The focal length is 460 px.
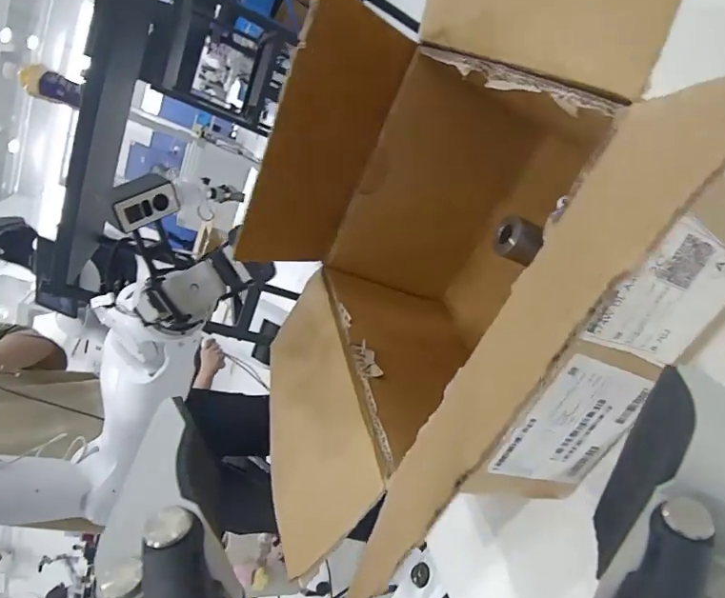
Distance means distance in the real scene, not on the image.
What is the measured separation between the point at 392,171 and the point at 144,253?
27.1 cm

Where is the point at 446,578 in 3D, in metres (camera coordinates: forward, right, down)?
(0.428, 0.079, 0.284)

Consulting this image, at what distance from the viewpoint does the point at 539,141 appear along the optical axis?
0.48m

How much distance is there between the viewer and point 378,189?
496mm

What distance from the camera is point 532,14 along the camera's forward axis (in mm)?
252

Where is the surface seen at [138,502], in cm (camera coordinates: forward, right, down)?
(8.9, -4.2, 3.9)

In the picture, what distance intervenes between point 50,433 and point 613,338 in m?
1.01

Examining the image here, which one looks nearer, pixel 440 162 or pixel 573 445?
pixel 573 445

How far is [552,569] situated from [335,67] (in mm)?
465

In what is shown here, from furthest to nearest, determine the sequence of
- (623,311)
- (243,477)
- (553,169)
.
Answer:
(243,477) > (553,169) > (623,311)

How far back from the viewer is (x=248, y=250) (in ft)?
1.61

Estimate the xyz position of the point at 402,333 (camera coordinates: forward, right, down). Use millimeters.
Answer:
(448, 36, 39)

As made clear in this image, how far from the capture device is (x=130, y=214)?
0.49 metres

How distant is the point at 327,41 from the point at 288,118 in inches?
2.92

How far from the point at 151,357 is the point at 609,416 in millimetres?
524

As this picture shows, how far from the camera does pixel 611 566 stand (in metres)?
0.07

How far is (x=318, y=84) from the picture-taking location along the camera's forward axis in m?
0.44

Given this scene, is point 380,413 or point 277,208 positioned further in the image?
point 277,208

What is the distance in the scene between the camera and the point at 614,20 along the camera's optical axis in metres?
0.19

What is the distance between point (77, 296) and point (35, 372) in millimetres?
251

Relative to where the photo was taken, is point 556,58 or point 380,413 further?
point 380,413

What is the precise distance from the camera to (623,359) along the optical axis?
244 millimetres

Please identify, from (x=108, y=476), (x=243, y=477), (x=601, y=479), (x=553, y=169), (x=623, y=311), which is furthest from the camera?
(x=243, y=477)
